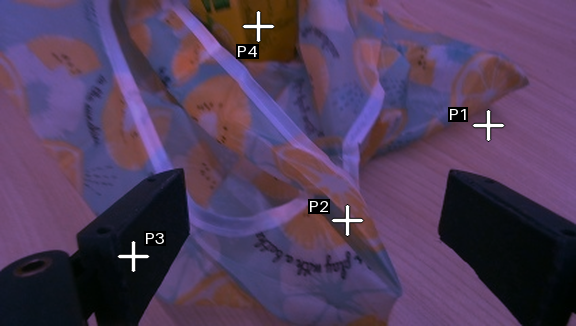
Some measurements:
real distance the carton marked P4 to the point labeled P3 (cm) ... 14.4
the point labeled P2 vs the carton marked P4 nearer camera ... point labeled P2
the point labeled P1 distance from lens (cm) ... 18.4
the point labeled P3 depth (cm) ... 6.4
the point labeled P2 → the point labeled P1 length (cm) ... 13.5
